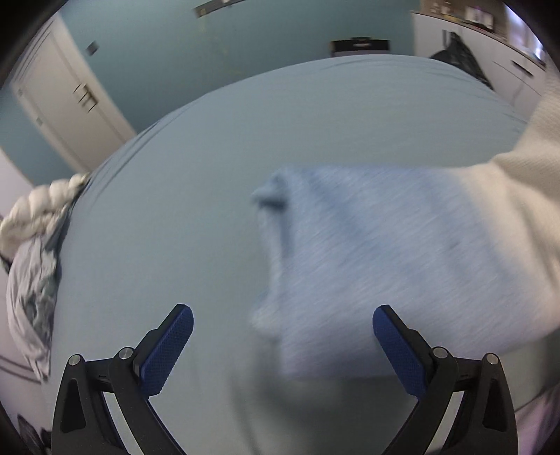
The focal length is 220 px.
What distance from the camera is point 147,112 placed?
3.905ft

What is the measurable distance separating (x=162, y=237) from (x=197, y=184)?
0.326 ft

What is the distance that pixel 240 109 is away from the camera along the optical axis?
16.26 inches

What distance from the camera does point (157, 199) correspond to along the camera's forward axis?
1.106 ft

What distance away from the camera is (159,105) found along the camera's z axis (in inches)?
46.90

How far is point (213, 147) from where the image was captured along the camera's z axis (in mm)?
352

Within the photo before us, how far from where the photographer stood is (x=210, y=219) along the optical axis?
0.891 feet

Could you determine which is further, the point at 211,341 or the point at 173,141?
the point at 173,141

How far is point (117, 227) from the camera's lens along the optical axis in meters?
0.349

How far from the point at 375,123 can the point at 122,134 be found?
1742mm

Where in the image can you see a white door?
(63, 98)

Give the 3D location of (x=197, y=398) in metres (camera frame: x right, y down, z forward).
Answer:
(-0.088, 0.165, 0.161)

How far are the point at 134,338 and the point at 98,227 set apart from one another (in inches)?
13.29

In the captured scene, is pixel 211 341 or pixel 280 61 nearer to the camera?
pixel 211 341

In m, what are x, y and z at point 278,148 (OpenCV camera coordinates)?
(-0.006, -0.133, 0.300)

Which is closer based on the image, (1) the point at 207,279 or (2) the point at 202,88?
(1) the point at 207,279

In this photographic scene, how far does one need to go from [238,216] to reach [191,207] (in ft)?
0.299

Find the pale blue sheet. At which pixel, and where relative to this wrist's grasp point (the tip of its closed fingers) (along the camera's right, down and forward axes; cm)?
[175, 210], offset (-16.8, -7.7, 17.5)

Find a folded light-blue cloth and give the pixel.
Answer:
(367,252)

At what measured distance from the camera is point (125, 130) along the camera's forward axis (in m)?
1.153
